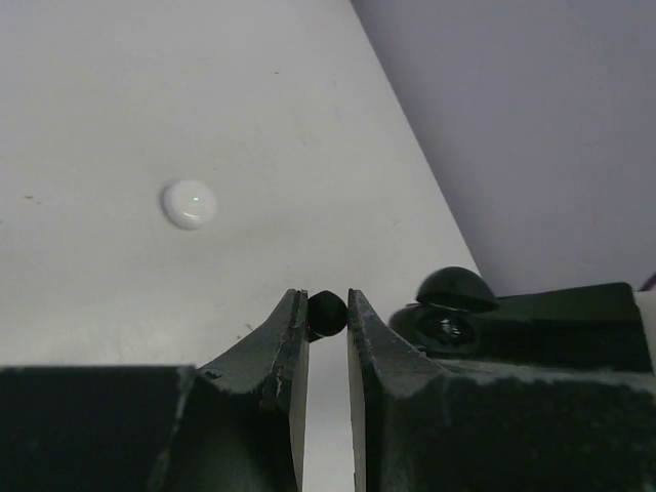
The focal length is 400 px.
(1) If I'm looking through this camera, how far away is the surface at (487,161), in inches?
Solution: 28.6
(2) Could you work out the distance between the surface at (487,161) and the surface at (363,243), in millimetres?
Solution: 329
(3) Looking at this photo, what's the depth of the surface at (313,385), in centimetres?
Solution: 43.1
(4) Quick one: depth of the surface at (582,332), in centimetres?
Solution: 22.7
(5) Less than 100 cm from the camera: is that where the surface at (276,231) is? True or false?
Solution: true
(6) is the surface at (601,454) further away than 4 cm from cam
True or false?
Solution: false
